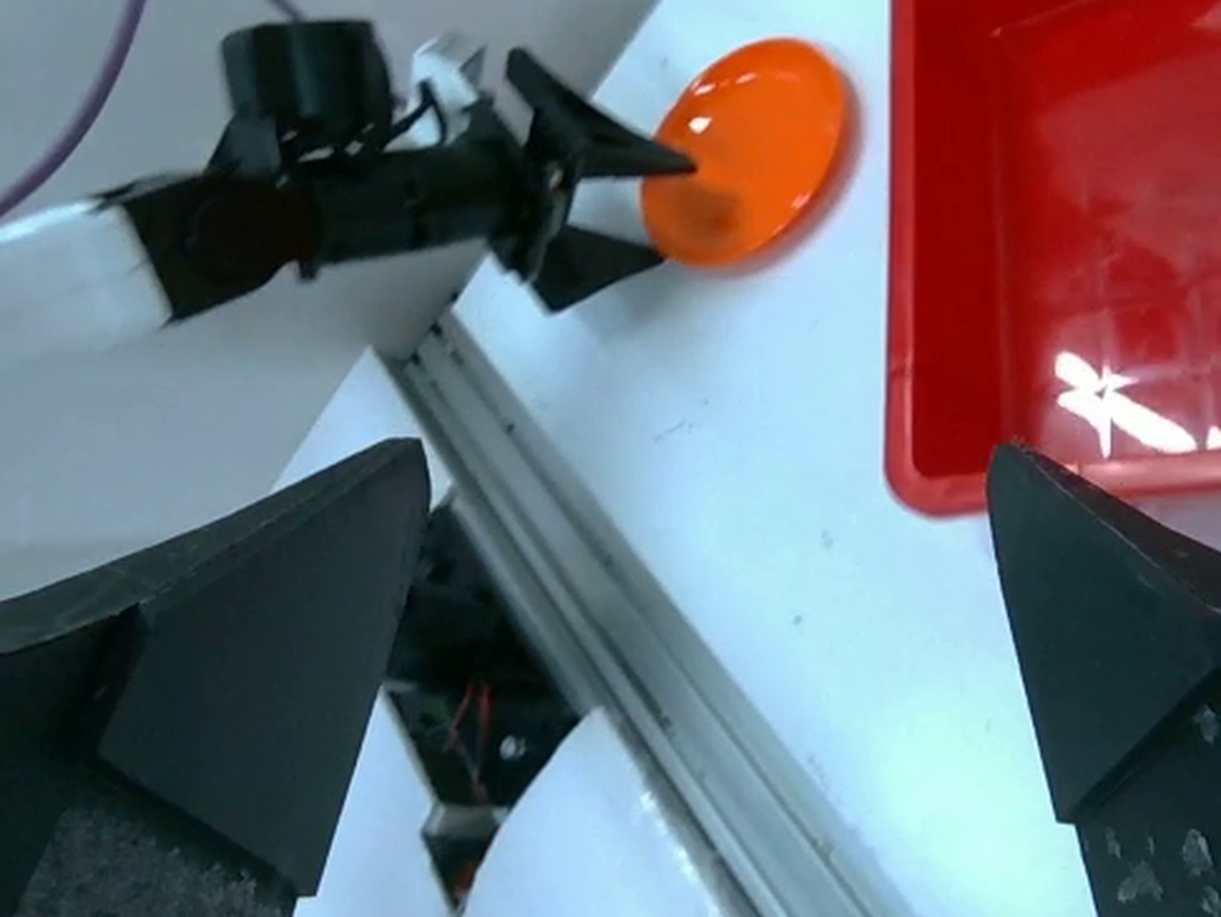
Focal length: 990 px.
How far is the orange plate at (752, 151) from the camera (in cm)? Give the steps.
Actual size ≈ 14.9 cm
Edge pixels: (701, 264), (795, 39)
Size in the image = √((795 - 701)² + (264 - 39)²) = 244 px
Depth = focal length · actual size / size in the image = 990 · 14.9 / 244 = 60.5 cm
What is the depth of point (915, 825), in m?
0.401
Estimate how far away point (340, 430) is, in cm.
77.2
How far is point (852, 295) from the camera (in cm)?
51.8
